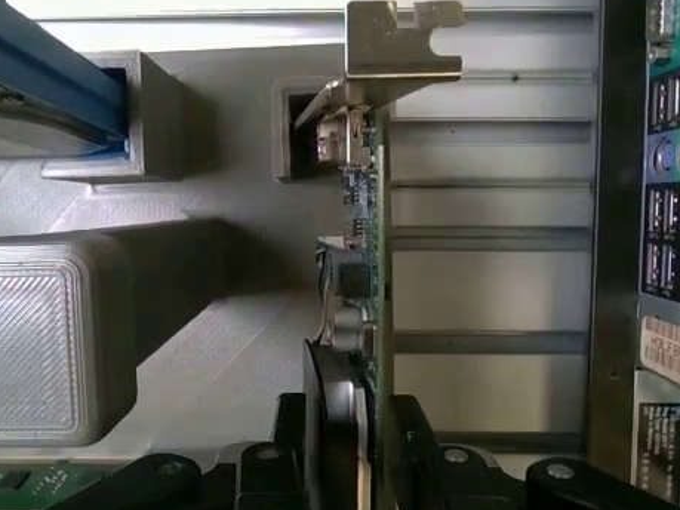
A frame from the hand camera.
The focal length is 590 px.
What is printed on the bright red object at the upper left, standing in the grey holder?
The object in the grey holder at the upper left is blue, not red.
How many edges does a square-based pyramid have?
A square-based pyramid has eight edges.
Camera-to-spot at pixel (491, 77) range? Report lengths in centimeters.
21.9 cm
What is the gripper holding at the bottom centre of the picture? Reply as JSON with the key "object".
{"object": "graphics card"}
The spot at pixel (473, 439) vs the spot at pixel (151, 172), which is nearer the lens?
The spot at pixel (151, 172)
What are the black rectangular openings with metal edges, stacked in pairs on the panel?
USB ports
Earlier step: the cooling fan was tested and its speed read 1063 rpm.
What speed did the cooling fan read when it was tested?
1063 rpm
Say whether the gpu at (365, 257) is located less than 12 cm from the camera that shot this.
No
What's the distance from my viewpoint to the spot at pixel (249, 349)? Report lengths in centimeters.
21.8 cm
